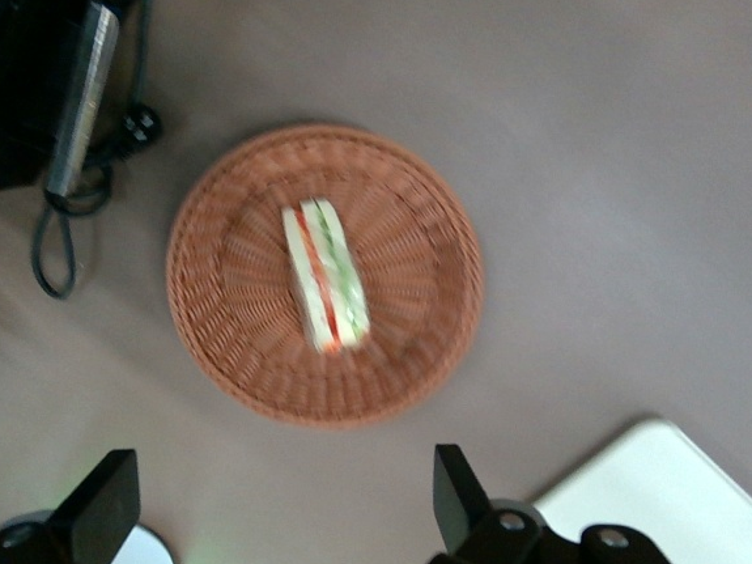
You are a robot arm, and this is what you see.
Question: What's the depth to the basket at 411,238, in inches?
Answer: I'd estimate 19.5 in.

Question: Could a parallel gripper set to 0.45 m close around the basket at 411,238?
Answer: Yes.

